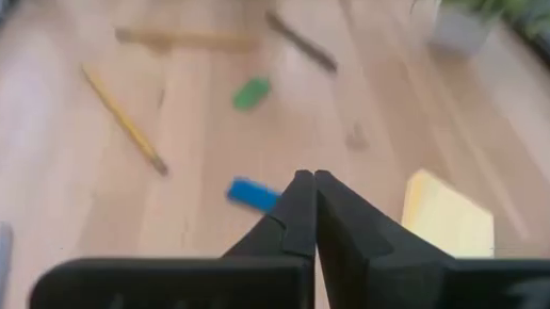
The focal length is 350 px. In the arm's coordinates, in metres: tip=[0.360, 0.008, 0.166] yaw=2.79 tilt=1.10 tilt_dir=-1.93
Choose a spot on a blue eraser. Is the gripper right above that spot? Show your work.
Blue eraser: pixel (247, 192)
Where the gripper would land: below the image
Gap right in the image ≈ -0.038 m
Gap up in the image ≈ 0.105 m
Image right, in the arm's axes = (cos(yaw), sin(yaw)) = (cos(2.79), sin(2.79)) = (-0.939, 0.344)
Image up, in the arm's axes = (-sin(yaw), cos(yaw)) = (-0.344, -0.939)
Move = gap right × image right + gap up × image up = -0.038 × (-0.939, 0.344) + 0.105 × (-0.344, -0.939) = (0.000, -0.112) m
Target = tip + move = (0.360, 0.008) + (0.000, -0.112) = (0.360, -0.104) m
Distance to move = √(0.000² + (-0.112)²) = 0.112 m
Lined up (within 0.02 m)? 0.112 ≥ 0.02, so no
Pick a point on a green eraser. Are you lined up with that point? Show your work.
Green eraser: pixel (255, 91)
Where the gripper would land: below the image
Gap right in the image ≈ -0.040 m
Gap up in the image ≈ 0.239 m
Image right, in the arm's axes = (cos(yaw), sin(yaw)) = (cos(2.79), sin(2.79)) = (-0.939, 0.344)
Image up, in the arm's axes = (-sin(yaw), cos(yaw)) = (-0.344, -0.939)
Move = gap right × image right + gap up × image up = -0.040 × (-0.939, 0.344) + 0.239 × (-0.344, -0.939) = (-0.045, -0.238) m
Target = tip + move = (0.360, 0.008) + (-0.045, -0.238) = (0.315, -0.230) m
Distance to move = √((-0.045)² + (-0.238)²) = 0.242 m
Lined up (within 0.02 m)? 0.242 ≥ 0.02, so no
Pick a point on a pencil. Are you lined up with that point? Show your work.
Pencil: pixel (127, 125)
Where the gripper would land: below the image
Gap right in the image ≈ -0.166 m
Gap up in the image ≈ 0.181 m
Image right, in the arm's axes = (cos(yaw), sin(yaw)) = (cos(2.79), sin(2.79)) = (-0.939, 0.344)
Image up, in the arm's axes = (-sin(yaw), cos(yaw)) = (-0.344, -0.939)
Move = gap right × image right + gap up × image up = -0.166 × (-0.939, 0.344) + 0.181 × (-0.344, -0.939) = (0.094, -0.227) m
Target = tip + move = (0.360, 0.008) + (0.094, -0.227) = (0.454, -0.219) m
Distance to move = √(0.094² + (-0.227)²) = 0.246 m
Lined up (within 0.02 m)? 0.246 ≥ 0.02, so no
